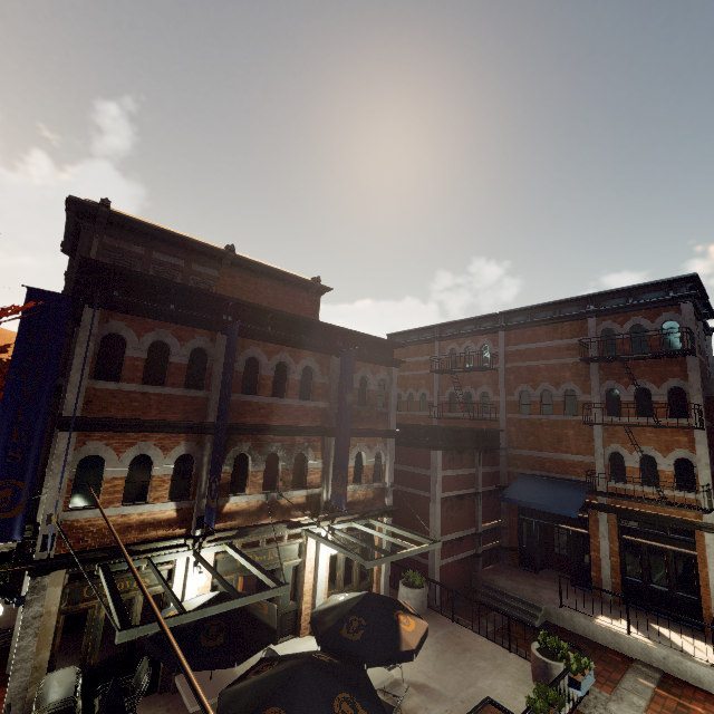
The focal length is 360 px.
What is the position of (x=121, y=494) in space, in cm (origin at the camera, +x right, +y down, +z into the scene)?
(-545, 318, 824)

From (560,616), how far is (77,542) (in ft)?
48.8

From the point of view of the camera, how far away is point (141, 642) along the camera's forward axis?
33.5 feet

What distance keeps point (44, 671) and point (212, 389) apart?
6.40 metres

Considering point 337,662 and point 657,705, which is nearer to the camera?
point 337,662

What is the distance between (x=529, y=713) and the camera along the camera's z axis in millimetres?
7207

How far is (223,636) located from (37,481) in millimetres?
9864

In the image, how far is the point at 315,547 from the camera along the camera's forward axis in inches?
451

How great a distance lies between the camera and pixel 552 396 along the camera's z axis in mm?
16000

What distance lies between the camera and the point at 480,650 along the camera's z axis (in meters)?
10.8

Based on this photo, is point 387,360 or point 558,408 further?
point 558,408

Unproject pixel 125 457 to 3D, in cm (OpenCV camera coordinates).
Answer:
(-542, 236, 835)

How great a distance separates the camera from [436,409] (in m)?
20.5

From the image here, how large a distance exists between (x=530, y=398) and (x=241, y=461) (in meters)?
13.2

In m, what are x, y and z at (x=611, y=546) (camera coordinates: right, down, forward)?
(9.71, 7.20, 13.60)

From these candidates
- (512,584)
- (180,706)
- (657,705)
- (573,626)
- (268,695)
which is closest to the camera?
(268,695)

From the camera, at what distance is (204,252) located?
1658 centimetres

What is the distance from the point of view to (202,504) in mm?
9227

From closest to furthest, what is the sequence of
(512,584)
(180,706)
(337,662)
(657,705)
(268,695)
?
(268,695) < (337,662) < (180,706) < (657,705) < (512,584)

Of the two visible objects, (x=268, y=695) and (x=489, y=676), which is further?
(x=489, y=676)

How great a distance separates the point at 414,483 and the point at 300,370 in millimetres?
7203

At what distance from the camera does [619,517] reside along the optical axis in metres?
13.7

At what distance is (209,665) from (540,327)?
55.7 ft
